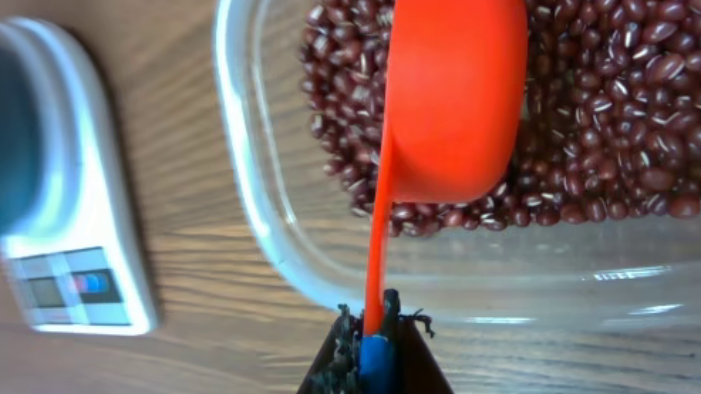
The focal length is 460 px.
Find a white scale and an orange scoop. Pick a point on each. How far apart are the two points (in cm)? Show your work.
White scale: pixel (68, 246), depth ≈ 31.1 cm
Orange scoop: pixel (459, 26), depth ≈ 9.3 cm
Gap in the image plane ≈ 24.5 cm
Depth gap = 31.1 - 9.3 = 21.8 cm
Distance = √(gap in the image plane² + depth gap²) = √(24.5² + 21.8²) = 32.8 cm
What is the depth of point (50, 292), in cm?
34.0
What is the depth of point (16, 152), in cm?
25.5
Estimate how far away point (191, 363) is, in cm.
29.4
